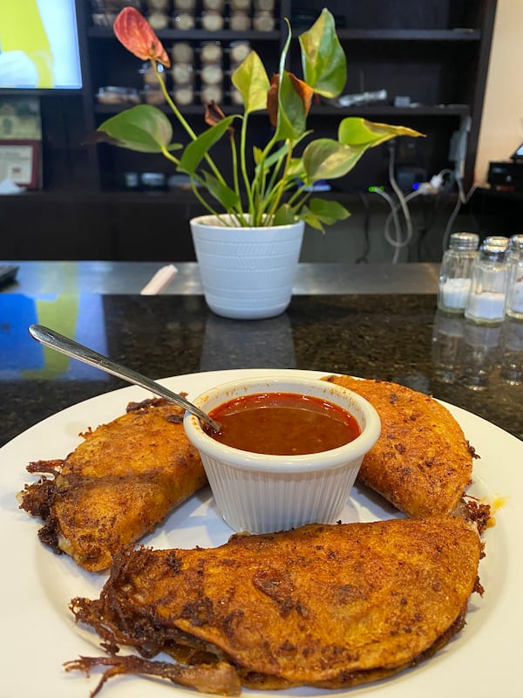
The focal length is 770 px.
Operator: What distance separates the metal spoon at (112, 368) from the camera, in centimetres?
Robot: 35.0 cm.
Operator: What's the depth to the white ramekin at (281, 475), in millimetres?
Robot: 328 mm.
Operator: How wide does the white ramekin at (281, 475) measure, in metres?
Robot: 0.075 m.
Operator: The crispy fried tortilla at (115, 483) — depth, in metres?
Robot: 0.347 m.
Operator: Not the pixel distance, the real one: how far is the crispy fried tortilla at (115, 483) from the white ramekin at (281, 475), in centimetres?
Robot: 7.7 cm.
